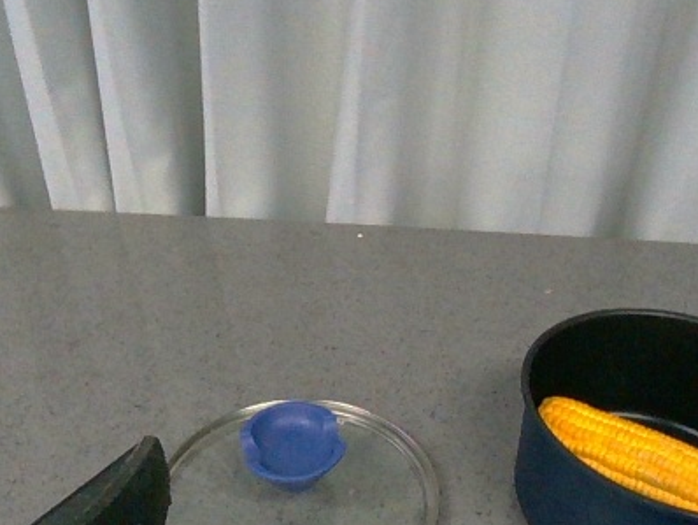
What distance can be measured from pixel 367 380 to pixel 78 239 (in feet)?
1.235

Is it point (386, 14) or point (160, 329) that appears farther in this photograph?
point (386, 14)

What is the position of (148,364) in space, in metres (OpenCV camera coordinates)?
(-0.151, 0.077, 0.529)

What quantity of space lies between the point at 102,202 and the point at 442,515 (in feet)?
1.736

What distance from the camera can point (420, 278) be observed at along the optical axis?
0.643 m

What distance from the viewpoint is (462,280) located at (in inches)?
25.14

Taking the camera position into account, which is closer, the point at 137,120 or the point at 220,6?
the point at 220,6

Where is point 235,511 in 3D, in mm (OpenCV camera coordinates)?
(-64, 142, 392)

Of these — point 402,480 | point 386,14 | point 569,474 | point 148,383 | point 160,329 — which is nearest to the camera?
point 569,474

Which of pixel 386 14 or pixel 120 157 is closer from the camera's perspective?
pixel 386 14

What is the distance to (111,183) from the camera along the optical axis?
757 mm

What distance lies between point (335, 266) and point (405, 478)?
28.8 centimetres

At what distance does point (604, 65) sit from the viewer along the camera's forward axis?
0.636 metres

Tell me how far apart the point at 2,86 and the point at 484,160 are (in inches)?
19.30

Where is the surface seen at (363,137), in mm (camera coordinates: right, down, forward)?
(15, -119, 690)

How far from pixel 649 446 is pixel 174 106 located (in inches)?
21.44

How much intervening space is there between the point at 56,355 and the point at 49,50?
0.994 feet

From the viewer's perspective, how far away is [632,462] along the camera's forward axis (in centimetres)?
35.9

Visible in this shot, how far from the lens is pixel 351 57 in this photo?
648 millimetres

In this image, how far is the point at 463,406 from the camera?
1.567ft

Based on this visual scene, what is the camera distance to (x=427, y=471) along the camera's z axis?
417 millimetres

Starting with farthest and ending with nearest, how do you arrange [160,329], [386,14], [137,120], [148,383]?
[137,120], [386,14], [160,329], [148,383]

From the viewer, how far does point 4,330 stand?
0.573 metres
